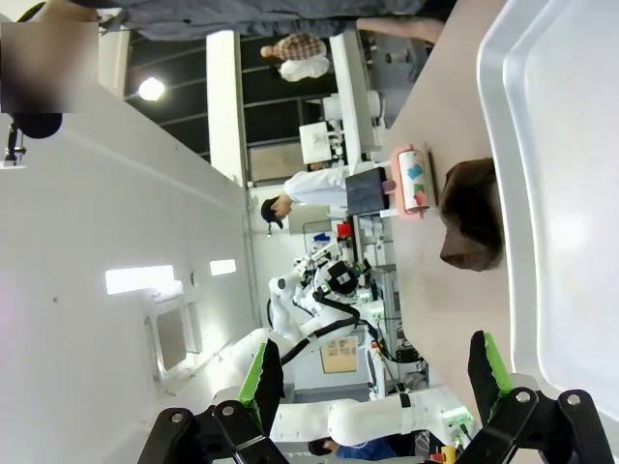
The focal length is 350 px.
line length the tray @ [561, 193] to the spot at pixel [191, 369] ... 145in
measured distance the spot at pixel [73, 346] to the cloth @ [471, 227] ... 89in
the cloth @ [471, 227] camera depth ... 15in
